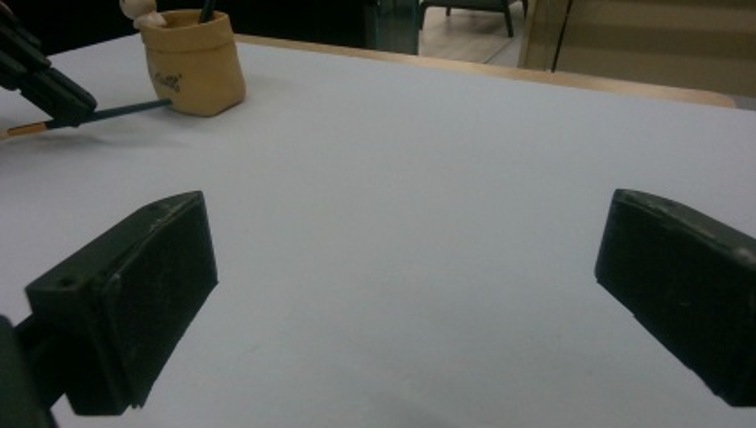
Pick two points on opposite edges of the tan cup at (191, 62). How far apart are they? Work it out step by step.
Physical span ≈ 7.7 cm
Opposite edges: (150, 73), (235, 52)
Span in pixels = √((235 - 150)² + (73 - 52)²) = 88 px
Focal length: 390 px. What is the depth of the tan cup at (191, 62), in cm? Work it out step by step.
Distance = focal length × physical span / span in pixels = 390 × 7.7 / 88 = 34.1 cm
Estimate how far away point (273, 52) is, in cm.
51.8
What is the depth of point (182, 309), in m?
0.075
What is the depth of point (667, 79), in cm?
129.3
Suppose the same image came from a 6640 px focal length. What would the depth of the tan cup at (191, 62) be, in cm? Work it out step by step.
Distance = focal length × physical span / span in pixels = 6640 × 7.7 / 88 = 581.0 cm
